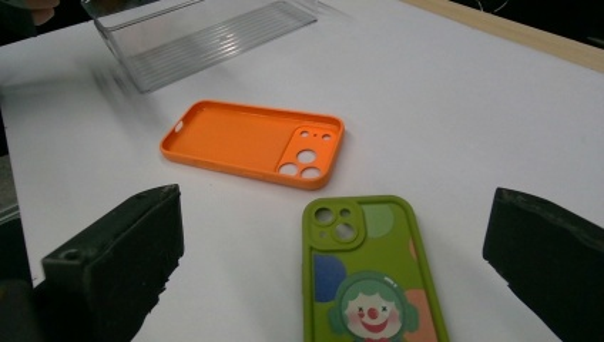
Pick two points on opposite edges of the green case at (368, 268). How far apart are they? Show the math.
Actual span ≈ 7.4 cm
Edge pixels: (302, 268), (428, 268)
Span in pixels = 428 − 302 = 126 px
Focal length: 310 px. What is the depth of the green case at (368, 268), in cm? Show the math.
Depth = focal length × actual span / span in pixels = 310 × 7.4 / 126 = 18.2 cm
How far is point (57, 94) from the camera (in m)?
0.35
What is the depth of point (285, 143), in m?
0.27
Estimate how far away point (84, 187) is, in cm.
25.9
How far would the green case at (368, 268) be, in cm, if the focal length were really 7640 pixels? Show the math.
Depth = focal length × actual span / span in pixels = 7640 × 7.4 / 126 = 448.7 cm
